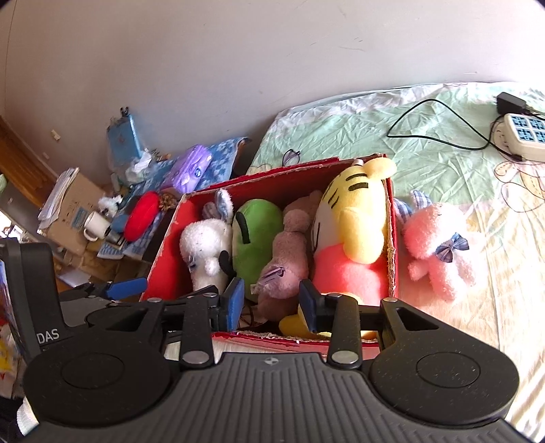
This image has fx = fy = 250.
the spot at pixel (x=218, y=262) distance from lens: 29.2 cm.
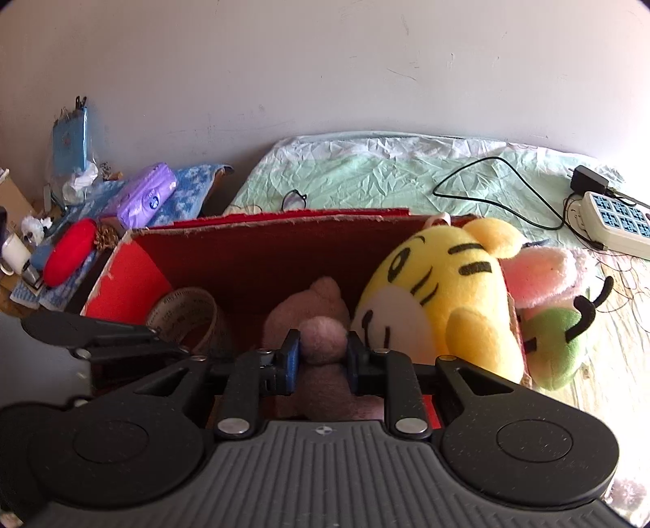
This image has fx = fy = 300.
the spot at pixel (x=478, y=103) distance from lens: 45.1 cm.
